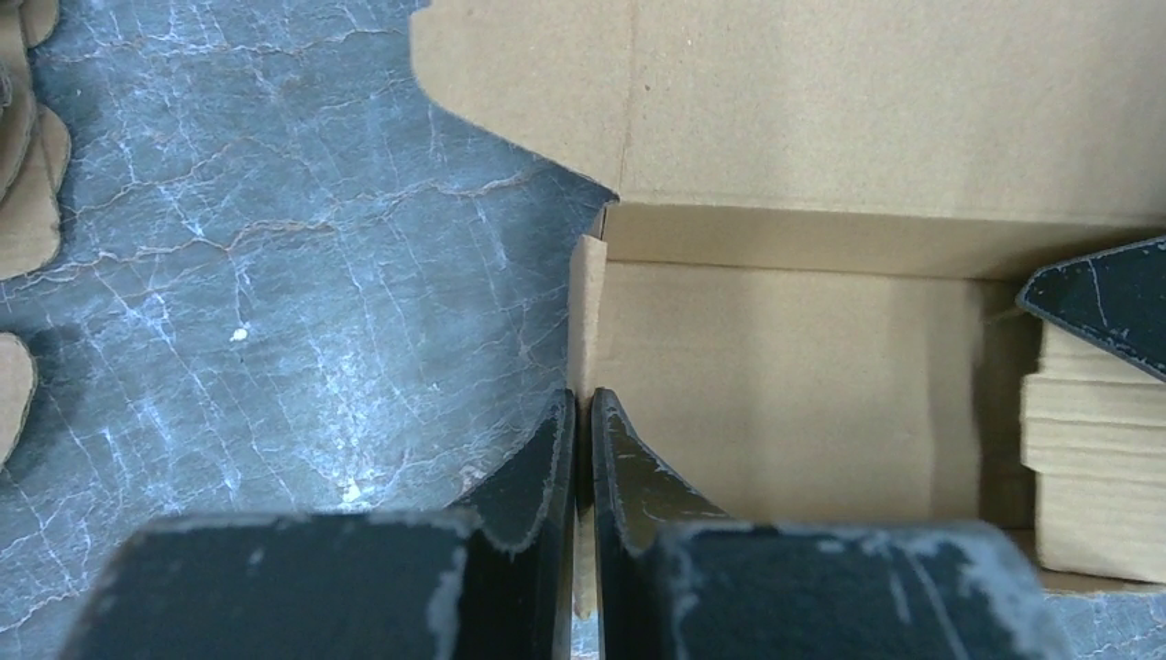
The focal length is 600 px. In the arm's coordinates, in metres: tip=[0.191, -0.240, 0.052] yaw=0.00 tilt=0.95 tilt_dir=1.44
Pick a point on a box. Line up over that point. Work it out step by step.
Box: pixel (860, 154)
Spot straight below the gripper: (585, 406)
Offset right in the picture ~ 0.066 m
Offset up in the picture ~ 0.062 m
Picture right, in the arm's axes = (cos(yaw), sin(yaw)) = (cos(0.00), sin(0.00)) = (1.000, 0.000)
Picture up, in the arm's axes = (-sin(yaw), cos(yaw)) = (0.000, 1.000)
Move = offset right * picture right + offset up * picture up = 0.066 * (1.000, 0.000) + 0.062 * (0.000, 1.000) = (0.066, 0.062) m
New position = tip + move = (0.191, -0.240) + (0.066, 0.062) = (0.257, -0.178) m
Length of the move = sqrt(0.066**2 + 0.062**2) = 0.091 m
Lined up before moving (within 0.02 m)? 0.091 >= 0.02, so no
